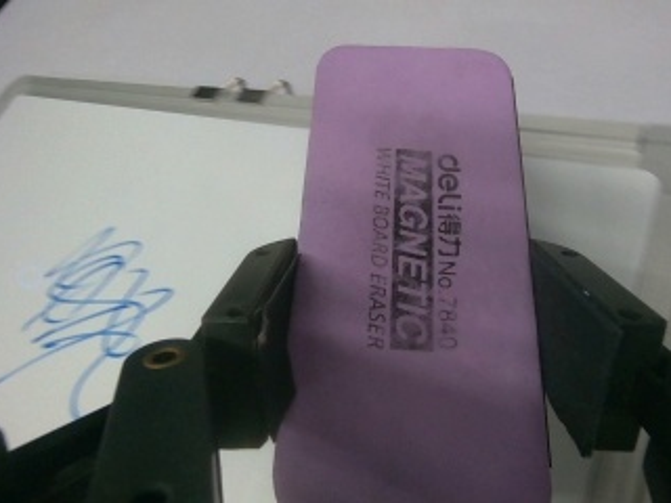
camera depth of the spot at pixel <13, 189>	0.298 metres
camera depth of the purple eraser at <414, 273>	0.089 metres
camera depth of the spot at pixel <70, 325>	0.221 metres
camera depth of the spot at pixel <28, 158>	0.307 metres
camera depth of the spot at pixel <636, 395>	0.066 metres
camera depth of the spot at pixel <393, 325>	0.086 metres
